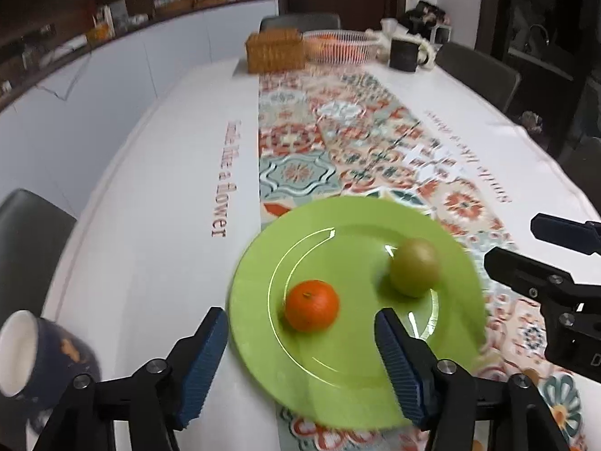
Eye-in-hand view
Query: Where would you grab the green fruit at (414,268), its right or left side, to pull it out toward the nearest side edge of the image? Answer in JSON.
Result: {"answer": "right"}
Query: Seen from the reverse side of a transparent slide of this photo, which side of the green fruit at (414,268) is the mandarin at (311,306) on: right or left? Answer in JSON.
Result: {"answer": "right"}
